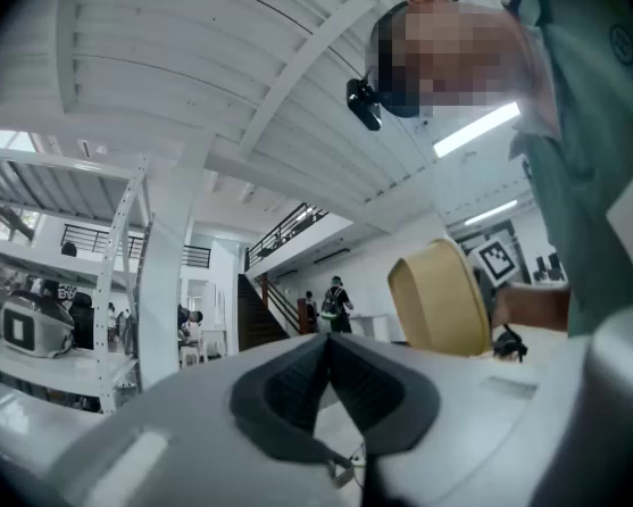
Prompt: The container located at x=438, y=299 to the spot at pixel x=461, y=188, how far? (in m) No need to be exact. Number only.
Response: 3.5

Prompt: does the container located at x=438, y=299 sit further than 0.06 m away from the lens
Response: Yes.

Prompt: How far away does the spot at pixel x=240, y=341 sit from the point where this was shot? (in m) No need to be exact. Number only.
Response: 2.5

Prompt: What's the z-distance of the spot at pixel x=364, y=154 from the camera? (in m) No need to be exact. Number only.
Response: 1.7

